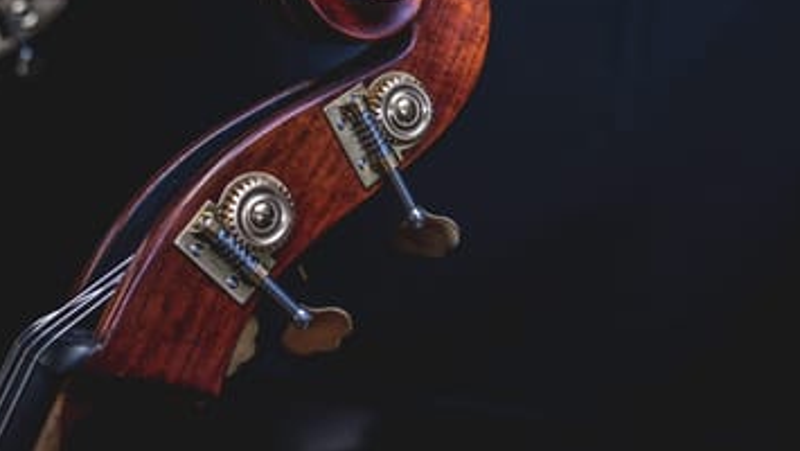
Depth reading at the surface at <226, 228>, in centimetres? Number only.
60.2
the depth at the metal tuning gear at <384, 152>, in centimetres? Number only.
63.6
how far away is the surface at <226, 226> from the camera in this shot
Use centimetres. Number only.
60.3
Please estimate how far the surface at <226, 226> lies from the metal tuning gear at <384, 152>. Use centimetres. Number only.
9.3
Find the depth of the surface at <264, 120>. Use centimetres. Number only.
62.7
